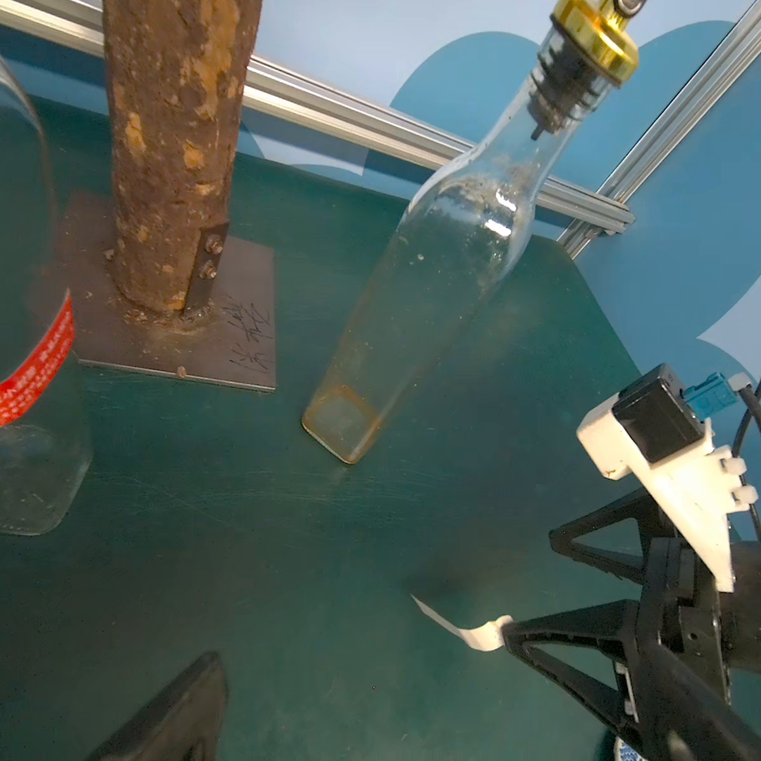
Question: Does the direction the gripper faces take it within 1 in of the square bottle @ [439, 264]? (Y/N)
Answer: N

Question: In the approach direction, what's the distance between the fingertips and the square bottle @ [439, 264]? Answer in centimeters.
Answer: 13.8 cm

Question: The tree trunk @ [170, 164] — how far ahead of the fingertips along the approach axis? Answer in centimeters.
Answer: 17.7 cm

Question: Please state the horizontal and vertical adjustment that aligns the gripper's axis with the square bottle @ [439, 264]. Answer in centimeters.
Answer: 0.5 cm right and 5.7 cm up

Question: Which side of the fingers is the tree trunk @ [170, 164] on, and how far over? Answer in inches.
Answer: 5.0 in left

